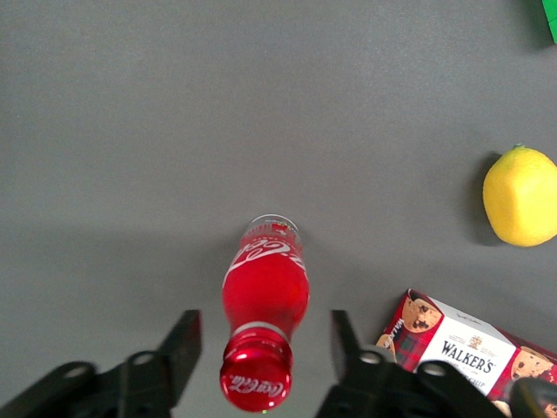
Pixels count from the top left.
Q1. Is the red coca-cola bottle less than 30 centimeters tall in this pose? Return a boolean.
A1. true

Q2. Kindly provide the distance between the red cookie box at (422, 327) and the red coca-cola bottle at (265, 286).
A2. 18.0 centimeters

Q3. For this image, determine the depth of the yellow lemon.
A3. 26.2 centimeters

